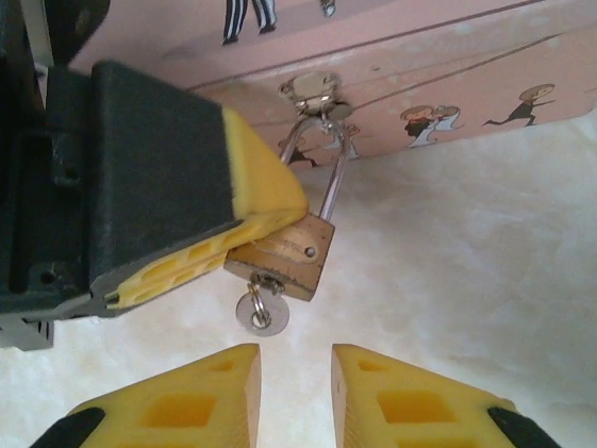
remaining fingertip advance to the padlock at (x=285, y=253) - 4 cm
remaining fingertip advance to the tin at (x=464, y=32) - 7 cm
lateral correction for the tin at (x=464, y=32) - Right
the tin at (x=464, y=32) vert. offset from the tool axis, wrist cam - Up 6 cm
